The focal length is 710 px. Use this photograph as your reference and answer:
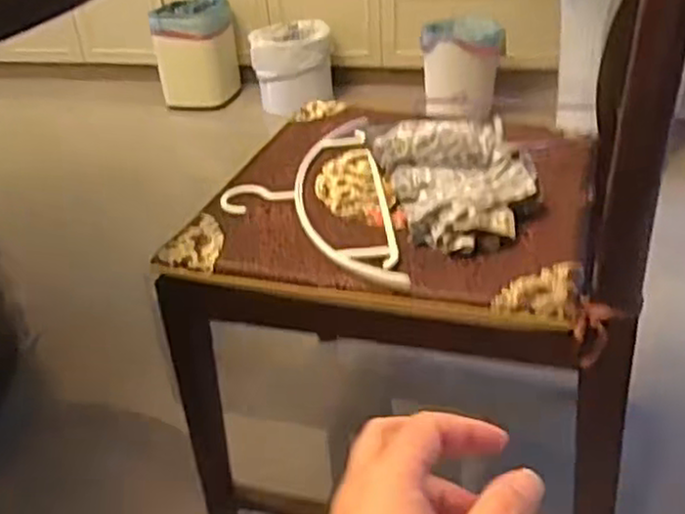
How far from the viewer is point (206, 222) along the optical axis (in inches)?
31.68

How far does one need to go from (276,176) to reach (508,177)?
0.961ft

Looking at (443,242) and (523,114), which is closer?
(443,242)

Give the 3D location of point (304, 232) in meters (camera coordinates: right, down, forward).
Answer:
(-0.042, -0.027, 0.775)

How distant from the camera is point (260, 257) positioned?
748mm

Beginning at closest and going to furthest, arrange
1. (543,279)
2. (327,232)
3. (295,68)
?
(543,279), (327,232), (295,68)

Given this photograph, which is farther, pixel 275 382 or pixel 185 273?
pixel 275 382

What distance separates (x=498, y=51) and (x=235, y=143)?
87.1cm

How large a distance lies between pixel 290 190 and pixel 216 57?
1648 millimetres

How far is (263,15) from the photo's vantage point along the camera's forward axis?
2.407 metres

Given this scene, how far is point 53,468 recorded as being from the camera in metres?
1.295

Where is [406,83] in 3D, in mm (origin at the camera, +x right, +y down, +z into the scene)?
(208, -562, 2308)

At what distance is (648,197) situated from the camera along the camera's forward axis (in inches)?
22.88

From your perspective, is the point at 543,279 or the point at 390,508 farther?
the point at 543,279

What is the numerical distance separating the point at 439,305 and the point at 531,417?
36.5cm

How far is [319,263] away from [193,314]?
0.188 metres

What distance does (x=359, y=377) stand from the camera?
1.323m

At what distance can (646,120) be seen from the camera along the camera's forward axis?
21.82 inches

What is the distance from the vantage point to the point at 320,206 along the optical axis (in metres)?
0.831

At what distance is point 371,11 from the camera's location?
233.1cm

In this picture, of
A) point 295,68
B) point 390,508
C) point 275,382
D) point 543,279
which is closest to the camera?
point 390,508

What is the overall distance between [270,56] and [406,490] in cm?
209.5

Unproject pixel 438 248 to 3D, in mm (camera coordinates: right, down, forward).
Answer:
(98, -9, 736)
